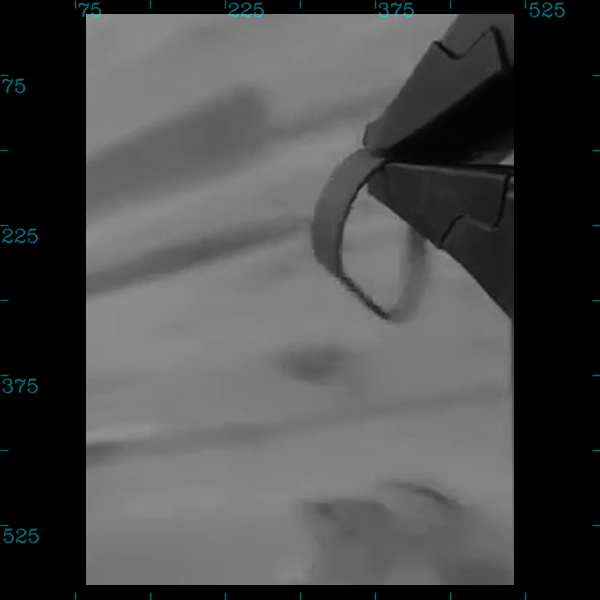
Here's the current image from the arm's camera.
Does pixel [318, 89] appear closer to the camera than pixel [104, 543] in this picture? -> yep
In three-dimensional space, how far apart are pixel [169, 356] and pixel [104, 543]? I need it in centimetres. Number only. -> 13.2
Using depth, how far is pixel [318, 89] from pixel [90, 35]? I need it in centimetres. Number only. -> 16.7
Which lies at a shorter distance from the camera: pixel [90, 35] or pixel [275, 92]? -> pixel [275, 92]
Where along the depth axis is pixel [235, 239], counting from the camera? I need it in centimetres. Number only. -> 31.1
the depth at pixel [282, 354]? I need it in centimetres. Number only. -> 30.7
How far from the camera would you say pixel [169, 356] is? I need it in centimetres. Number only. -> 34.1
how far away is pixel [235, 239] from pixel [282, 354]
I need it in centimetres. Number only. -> 6.6
